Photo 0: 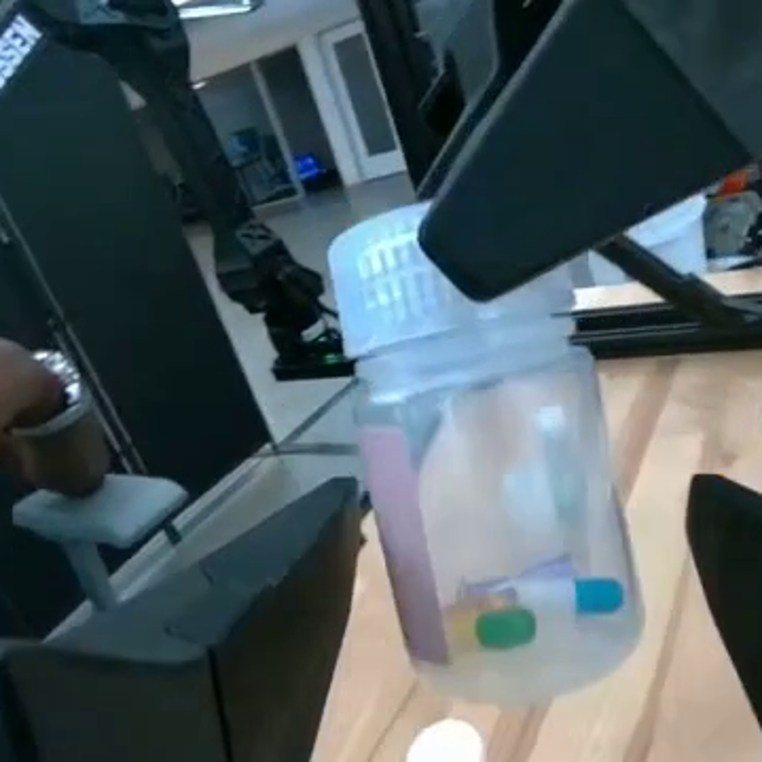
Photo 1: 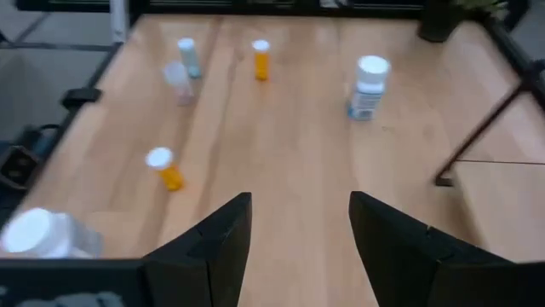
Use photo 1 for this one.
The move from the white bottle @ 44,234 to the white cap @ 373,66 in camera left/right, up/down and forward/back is 32.4 centimeters right, 18.2 centimeters up and 12.6 centimeters forward.
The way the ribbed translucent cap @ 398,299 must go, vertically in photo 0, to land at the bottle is down.
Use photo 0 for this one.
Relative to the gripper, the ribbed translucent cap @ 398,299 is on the left.
